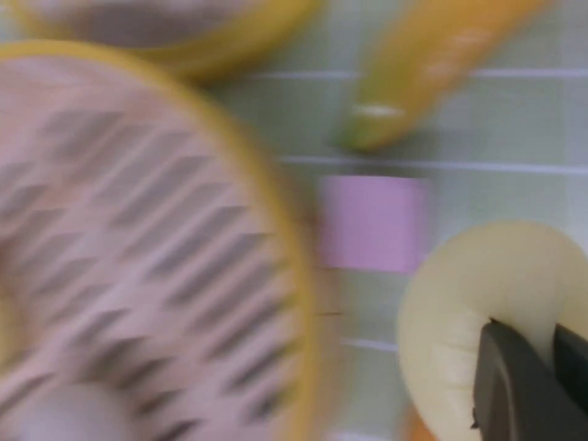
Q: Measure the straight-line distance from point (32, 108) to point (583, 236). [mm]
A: About 232 millimetres.
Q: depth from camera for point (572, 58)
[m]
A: Maybe 0.225 metres.
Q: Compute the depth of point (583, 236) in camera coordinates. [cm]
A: 21.6 centimetres or so.
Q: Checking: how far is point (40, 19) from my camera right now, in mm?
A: Its depth is about 316 millimetres.
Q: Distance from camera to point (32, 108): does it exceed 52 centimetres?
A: No
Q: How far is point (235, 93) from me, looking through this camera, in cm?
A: It's roughly 27.7 centimetres from the lens.
